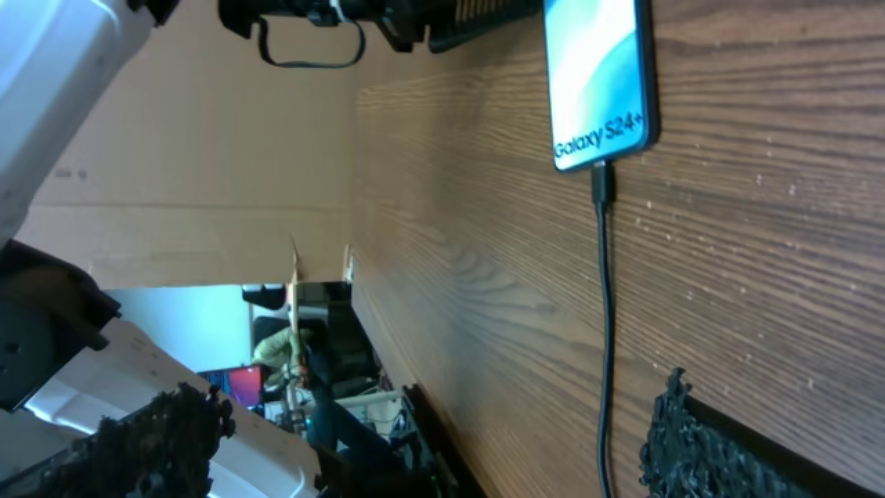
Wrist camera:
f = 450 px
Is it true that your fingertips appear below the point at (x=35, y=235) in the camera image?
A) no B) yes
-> B) yes
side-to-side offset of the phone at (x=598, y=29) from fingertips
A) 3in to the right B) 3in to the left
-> A) 3in to the right
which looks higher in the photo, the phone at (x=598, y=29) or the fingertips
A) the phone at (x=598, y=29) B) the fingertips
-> A) the phone at (x=598, y=29)
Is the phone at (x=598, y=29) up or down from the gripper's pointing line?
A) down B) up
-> B) up
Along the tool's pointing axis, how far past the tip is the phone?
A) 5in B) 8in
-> B) 8in
